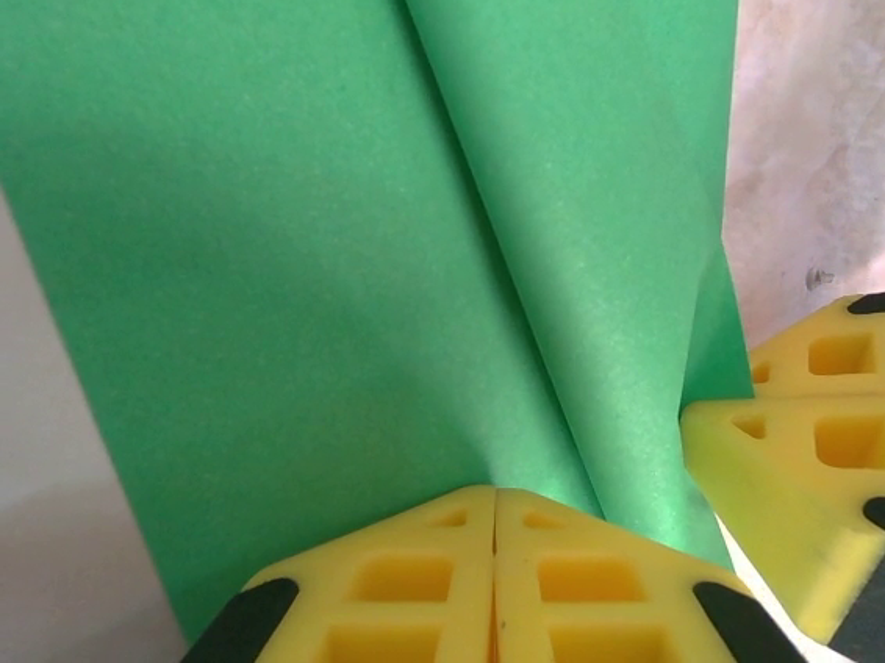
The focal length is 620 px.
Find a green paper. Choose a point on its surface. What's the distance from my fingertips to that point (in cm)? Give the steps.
Where the fingertips would meet: at (495, 517), depth ≈ 9.4 cm
Green paper: at (241, 193), depth ≈ 5.9 cm
Forward = object depth - fingertip depth = 5.9 - 9.4 = -3.5 cm
Right of the fingertips ≈ -2.5 cm
Down from the fingertips ≈ -4.4 cm
Distance = √(forward² + right² + down²) = √((-3.5)² + (-2.5)² + (-4.4)²) = 6.2 cm
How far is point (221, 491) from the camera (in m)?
0.066
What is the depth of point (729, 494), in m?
0.089
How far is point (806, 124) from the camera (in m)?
0.126
